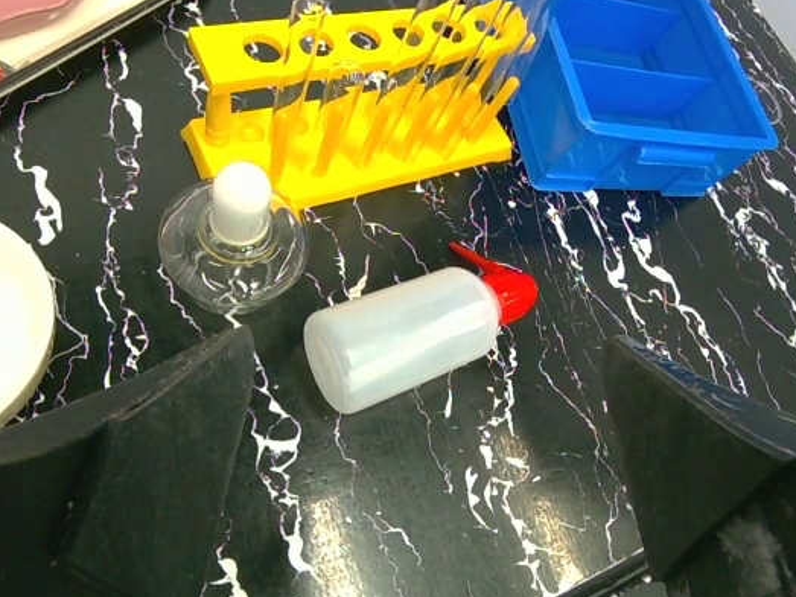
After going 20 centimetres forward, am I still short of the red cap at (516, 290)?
no
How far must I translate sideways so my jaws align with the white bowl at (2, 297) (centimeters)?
left 21.1
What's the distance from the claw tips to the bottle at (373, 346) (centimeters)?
16.8
